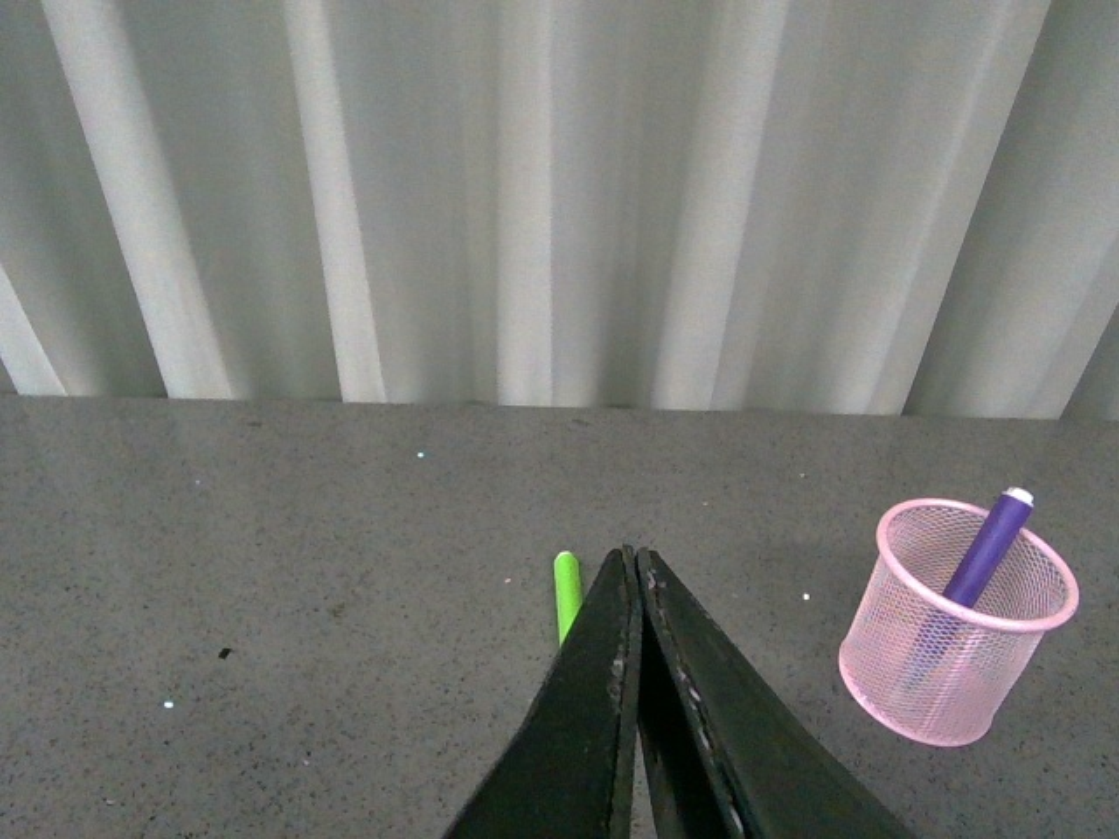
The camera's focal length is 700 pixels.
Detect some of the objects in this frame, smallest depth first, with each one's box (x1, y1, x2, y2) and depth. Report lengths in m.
pink mesh cup: [839, 498, 1079, 746]; 0.341 m
purple marker: [944, 488, 1033, 608]; 0.355 m
green marker: [554, 551, 582, 643]; 0.446 m
white curtain: [0, 0, 1119, 420]; 0.573 m

